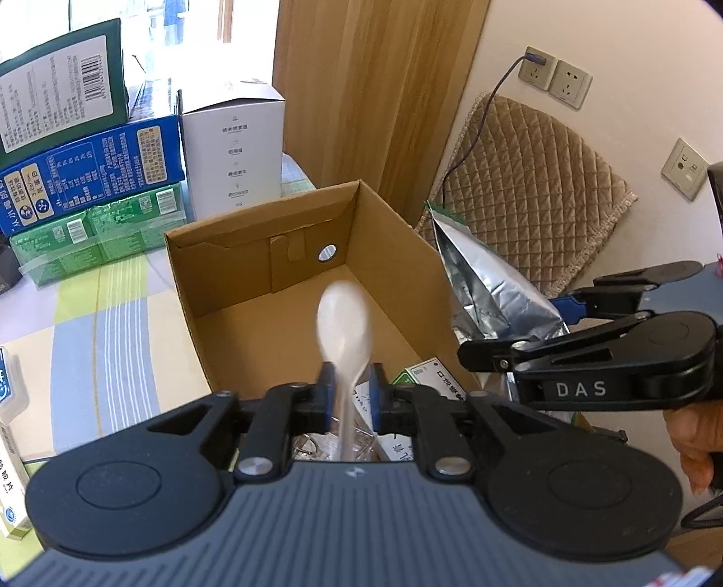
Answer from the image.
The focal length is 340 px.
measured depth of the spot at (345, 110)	62.9 cm.
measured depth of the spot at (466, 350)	18.5 cm.
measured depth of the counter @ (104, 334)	31.8 cm.
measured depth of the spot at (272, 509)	4.8 cm.
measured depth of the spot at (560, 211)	56.8 cm.
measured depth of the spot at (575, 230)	54.6 cm.
